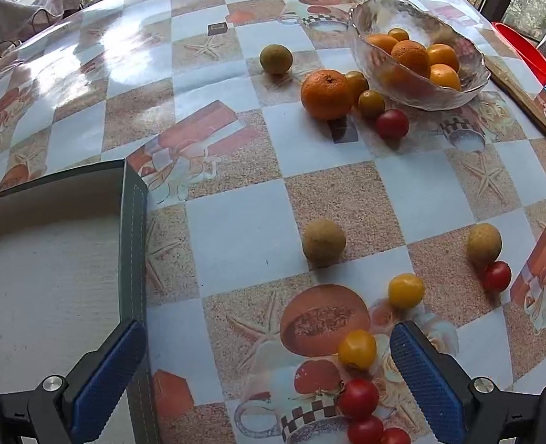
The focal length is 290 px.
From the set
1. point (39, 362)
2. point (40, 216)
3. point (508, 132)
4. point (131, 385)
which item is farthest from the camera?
point (508, 132)

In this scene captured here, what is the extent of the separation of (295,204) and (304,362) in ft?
0.316

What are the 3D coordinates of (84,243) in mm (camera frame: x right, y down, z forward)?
(-132, 13, 176)

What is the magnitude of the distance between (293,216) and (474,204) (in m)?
0.140

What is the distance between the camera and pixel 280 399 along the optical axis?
0.146m

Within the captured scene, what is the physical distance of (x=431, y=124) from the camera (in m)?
0.210

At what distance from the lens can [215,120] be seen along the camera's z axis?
0.210m

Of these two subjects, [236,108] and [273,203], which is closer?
[273,203]

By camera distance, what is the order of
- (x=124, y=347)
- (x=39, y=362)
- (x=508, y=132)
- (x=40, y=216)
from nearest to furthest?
(x=124, y=347)
(x=39, y=362)
(x=40, y=216)
(x=508, y=132)

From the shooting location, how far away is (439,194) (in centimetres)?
18.8

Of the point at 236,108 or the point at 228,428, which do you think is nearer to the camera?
the point at 228,428

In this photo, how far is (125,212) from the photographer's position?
15.0 centimetres

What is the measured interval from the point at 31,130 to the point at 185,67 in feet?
0.589

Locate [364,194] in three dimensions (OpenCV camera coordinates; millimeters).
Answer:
(60, -18, 188)

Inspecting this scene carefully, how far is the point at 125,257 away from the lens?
0.143 metres

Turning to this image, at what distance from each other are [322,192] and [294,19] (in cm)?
20.7

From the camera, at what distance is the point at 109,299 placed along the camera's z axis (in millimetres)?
162

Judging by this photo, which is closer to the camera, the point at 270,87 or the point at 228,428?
the point at 228,428

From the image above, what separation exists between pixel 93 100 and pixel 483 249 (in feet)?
1.122

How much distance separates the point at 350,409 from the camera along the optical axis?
128mm

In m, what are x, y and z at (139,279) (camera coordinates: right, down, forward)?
(-0.079, 0.033, 0.158)

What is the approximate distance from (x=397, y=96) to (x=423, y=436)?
0.241 meters

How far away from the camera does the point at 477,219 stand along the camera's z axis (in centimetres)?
18.1
